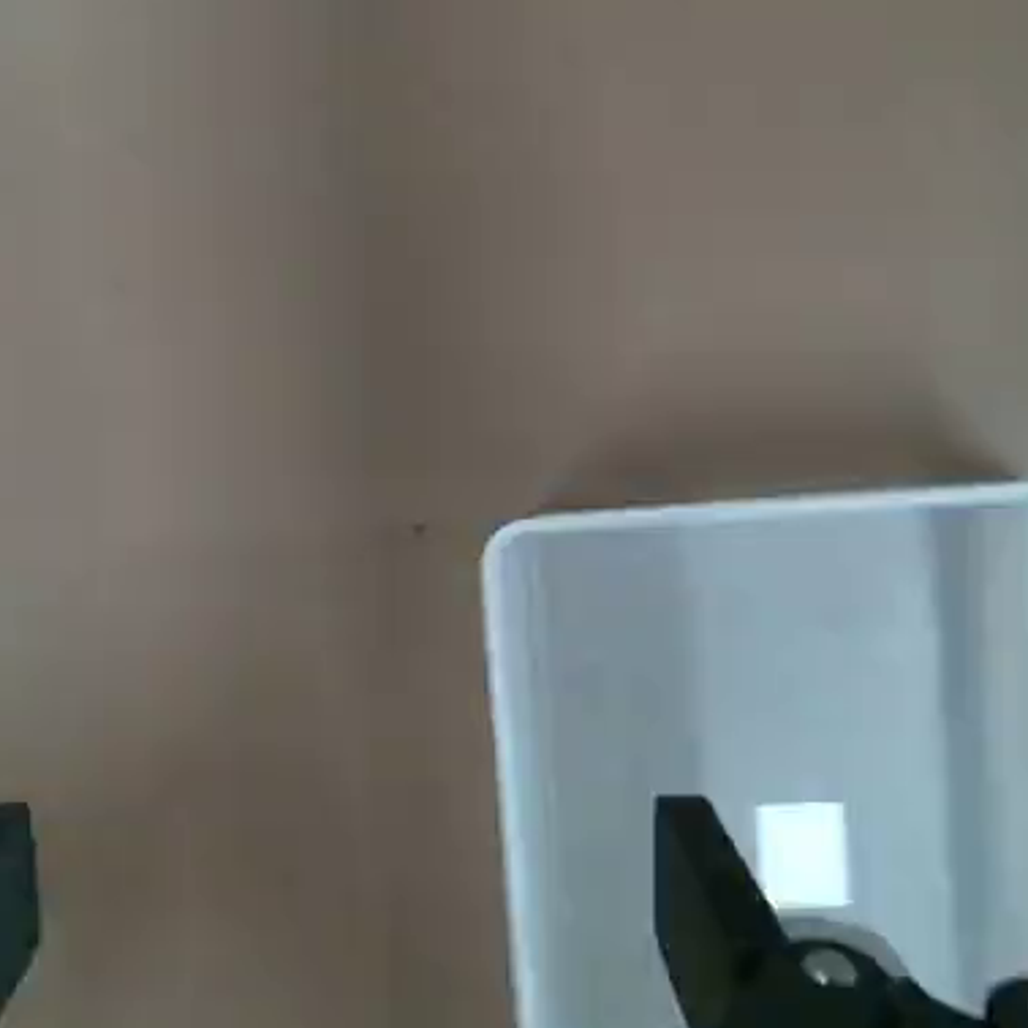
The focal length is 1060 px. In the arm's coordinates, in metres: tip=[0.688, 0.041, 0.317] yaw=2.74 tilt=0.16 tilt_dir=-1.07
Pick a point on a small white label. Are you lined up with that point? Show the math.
Small white label: pixel (803, 838)
Going straight down, the gripper lands at: (483, 549)
Error right in the picture ~ 0.136 m
Error up in the picture ~ -0.123 m
Picture right, in the arm's axes = (cos(yaw), sin(yaw)) = (cos(2.74), sin(2.74)) = (-0.920, 0.391)
Picture up, in the arm's axes = (-sin(yaw), cos(yaw)) = (-0.391, -0.920)
Move = error right * picture right + error up * picture up = 0.136 * (-0.920, 0.391) + (-0.123) * (-0.391, -0.920) = (-0.077, 0.166) m
Goal = tip + move = (0.688, 0.041) + (-0.077, 0.166) = (0.611, 0.207) m
Length of the move = sqrt((-0.077)**2 + 0.166**2) = 0.183 m
Lined up (within 0.02 m)? 0.183 >= 0.02, so no
